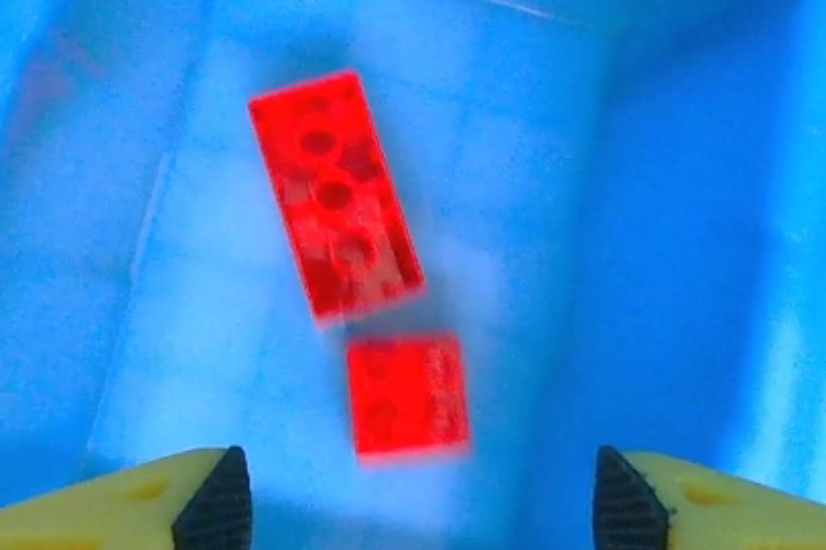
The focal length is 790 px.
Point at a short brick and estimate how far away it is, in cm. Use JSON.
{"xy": [408, 396], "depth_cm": 21.6}
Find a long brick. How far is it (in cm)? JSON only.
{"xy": [337, 197], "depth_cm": 21.7}
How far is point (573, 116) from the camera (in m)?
0.250
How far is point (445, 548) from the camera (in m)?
0.231
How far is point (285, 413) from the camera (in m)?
0.230
